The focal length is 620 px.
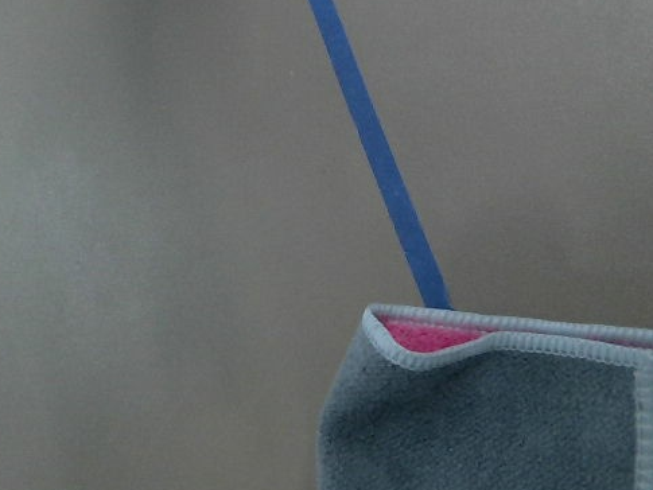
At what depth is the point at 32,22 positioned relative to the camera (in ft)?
1.166

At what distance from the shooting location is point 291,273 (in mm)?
257

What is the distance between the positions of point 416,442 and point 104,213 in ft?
0.627

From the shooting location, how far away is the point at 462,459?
0.207 meters

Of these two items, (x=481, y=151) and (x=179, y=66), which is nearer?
(x=481, y=151)

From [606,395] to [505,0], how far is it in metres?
0.144

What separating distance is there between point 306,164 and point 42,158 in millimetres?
166

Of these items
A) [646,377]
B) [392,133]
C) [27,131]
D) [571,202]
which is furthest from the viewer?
[27,131]

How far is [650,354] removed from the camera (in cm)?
18.4

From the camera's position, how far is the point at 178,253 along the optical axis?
28.5 centimetres

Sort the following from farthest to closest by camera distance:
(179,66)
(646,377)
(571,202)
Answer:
(179,66) > (571,202) > (646,377)

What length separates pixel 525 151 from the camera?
0.722 feet

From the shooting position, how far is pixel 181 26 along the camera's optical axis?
30.3cm

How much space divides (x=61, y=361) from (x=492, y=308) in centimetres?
21.5

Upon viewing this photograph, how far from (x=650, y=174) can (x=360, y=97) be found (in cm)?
11.2

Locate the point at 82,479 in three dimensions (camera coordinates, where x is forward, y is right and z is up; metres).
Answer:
(0.294, -0.115, -0.111)

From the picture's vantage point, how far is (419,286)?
9.10 inches

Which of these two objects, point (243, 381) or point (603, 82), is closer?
point (603, 82)

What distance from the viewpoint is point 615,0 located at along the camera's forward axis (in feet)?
0.699

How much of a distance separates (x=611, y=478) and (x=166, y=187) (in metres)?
0.217

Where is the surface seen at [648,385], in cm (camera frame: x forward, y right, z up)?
(18.4, 9.5, -4.2)

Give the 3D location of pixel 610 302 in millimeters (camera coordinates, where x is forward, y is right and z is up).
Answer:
(202, 92, -19)

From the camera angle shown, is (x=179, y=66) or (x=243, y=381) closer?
(x=243, y=381)
